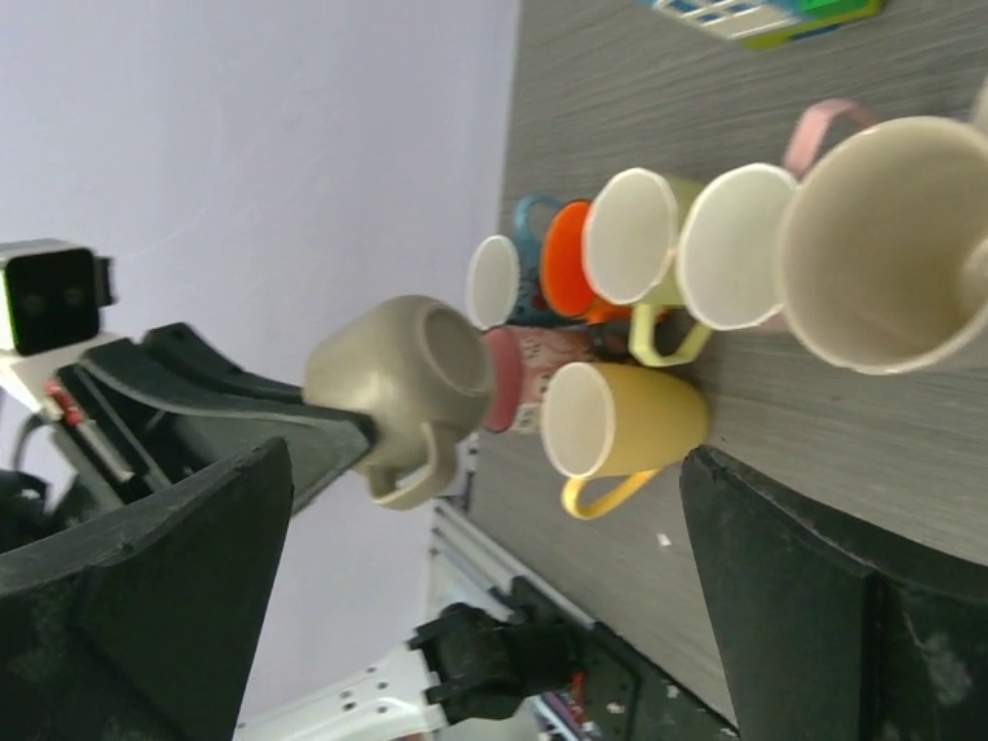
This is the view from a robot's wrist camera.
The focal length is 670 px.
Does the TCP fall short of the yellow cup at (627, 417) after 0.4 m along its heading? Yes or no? no
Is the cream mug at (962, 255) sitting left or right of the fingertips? right
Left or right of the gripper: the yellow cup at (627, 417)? right
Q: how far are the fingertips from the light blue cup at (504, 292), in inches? 16.5 in
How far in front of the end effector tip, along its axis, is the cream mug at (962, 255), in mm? 173 mm
